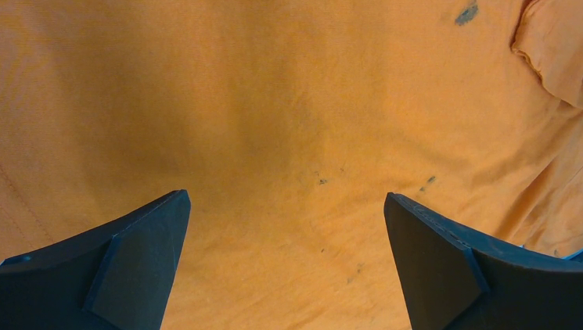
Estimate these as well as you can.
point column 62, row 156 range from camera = 0.136 metres
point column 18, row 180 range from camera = 0.132 metres
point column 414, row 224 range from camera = 0.115 metres
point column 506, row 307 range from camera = 0.067 metres
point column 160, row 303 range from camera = 0.118 metres
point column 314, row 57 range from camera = 0.173 metres
